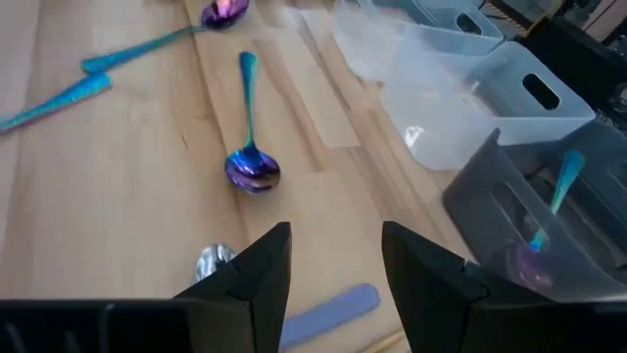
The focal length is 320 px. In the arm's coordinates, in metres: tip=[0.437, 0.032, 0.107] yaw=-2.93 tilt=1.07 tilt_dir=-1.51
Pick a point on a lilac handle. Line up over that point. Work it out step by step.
Lilac handle: pixel (333, 313)
Spot straight below the gripper: (277, 326)
Offset right in the picture ≈ 0.035 m
Offset up in the picture ≈ 0.010 m
Picture right, in the arm's axes = (cos(yaw), sin(yaw)) = (cos(-2.93), sin(-2.93)) = (-0.978, -0.210)
Picture up, in the arm's axes = (-sin(yaw), cos(yaw)) = (0.210, -0.978)
Move = offset right × picture right + offset up × picture up = 0.035 × (-0.978, -0.210) + 0.010 × (0.210, -0.978) = (-0.032, -0.017) m
Target = tip + move = (0.437, 0.032) + (-0.032, -0.017) = (0.405, 0.015) m
Length of the move = √((-0.032)² + (-0.017)²) = 0.036 m
Lined up to begin with (within 0.02 m)? 0.036 ≥ 0.02, so no
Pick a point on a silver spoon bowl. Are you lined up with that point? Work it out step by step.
Silver spoon bowl: pixel (212, 260)
Spot straight below the gripper: (277, 326)
Offset right in the picture ≈ -0.046 m
Offset up in the picture ≈ 0.030 m
Picture right, in the arm's axes = (cos(yaw), sin(yaw)) = (cos(-2.93), sin(-2.93)) = (-0.978, -0.210)
Picture up, in the arm's axes = (-sin(yaw), cos(yaw)) = (0.210, -0.978)
Move = offset right × picture right + offset up × picture up = -0.046 × (-0.978, -0.210) + 0.030 × (0.210, -0.978) = (0.051, -0.020) m
Target = tip + move = (0.437, 0.032) + (0.051, -0.020) = (0.488, 0.012) m
Length of the move = √(0.051² + (-0.020)²) = 0.055 m
Lined up (within 0.02 m)? 0.055 ≥ 0.02, so no
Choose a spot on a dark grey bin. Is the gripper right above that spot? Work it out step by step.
Dark grey bin: pixel (509, 212)
Spot straight below the gripper: (277, 326)
Offset right in the picture ≈ 0.165 m
Offset up in the picture ≈ 0.080 m
Picture right, in the arm's axes = (cos(yaw), sin(yaw)) = (cos(-2.93), sin(-2.93)) = (-0.978, -0.210)
Picture up, in the arm's axes = (-sin(yaw), cos(yaw)) = (0.210, -0.978)
Move = offset right × picture right + offset up × picture up = 0.165 × (-0.978, -0.210) + 0.080 × (0.210, -0.978) = (-0.145, -0.113) m
Target = tip + move = (0.437, 0.032) + (-0.145, -0.113) = (0.292, -0.081) m
Length of the move = √((-0.145)² + (-0.113)²) = 0.184 m
Lined up (within 0.02 m)? 0.184 ≥ 0.02, so no
